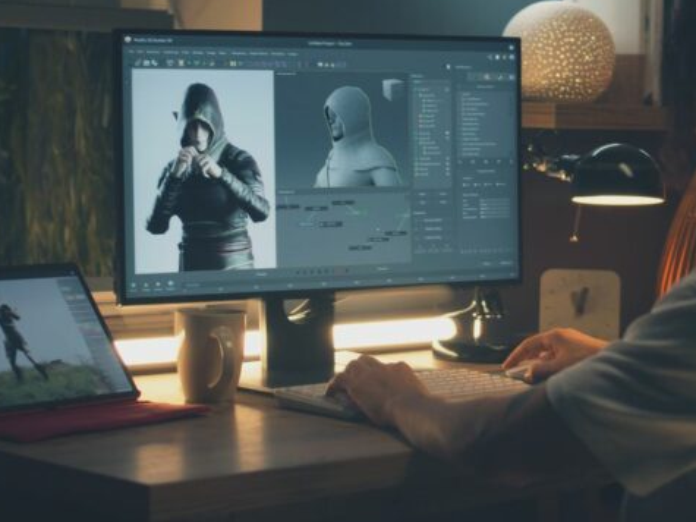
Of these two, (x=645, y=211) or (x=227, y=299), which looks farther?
(x=645, y=211)

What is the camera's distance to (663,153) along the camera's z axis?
1.64 meters

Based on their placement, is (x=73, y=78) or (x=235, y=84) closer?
(x=235, y=84)

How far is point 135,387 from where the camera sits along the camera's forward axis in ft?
6.22

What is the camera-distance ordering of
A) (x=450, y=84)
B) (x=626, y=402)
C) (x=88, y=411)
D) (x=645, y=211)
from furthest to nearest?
(x=645, y=211) > (x=450, y=84) > (x=88, y=411) > (x=626, y=402)

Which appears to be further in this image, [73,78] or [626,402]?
[73,78]

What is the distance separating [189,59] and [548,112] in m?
0.68

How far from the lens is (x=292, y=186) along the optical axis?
2093 millimetres

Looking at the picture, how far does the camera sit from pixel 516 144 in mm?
2232

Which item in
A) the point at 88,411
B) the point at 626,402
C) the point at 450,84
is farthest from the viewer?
the point at 450,84

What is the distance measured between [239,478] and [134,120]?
0.62 m

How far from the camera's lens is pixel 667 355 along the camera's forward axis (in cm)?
124

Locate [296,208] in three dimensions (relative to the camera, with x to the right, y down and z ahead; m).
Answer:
(-0.07, -0.07, 2.10)

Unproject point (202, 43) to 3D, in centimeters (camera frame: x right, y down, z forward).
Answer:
(-19, -29, 202)

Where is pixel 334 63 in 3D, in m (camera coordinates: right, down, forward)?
(-0.02, -0.27, 2.10)

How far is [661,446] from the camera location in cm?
125

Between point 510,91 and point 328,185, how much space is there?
32 centimetres

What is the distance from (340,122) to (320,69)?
0.26ft

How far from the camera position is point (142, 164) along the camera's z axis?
1.99m

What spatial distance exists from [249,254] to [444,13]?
0.78 metres

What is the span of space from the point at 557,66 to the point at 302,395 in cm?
83

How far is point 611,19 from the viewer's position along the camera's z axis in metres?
2.63

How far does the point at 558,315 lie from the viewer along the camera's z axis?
239 centimetres
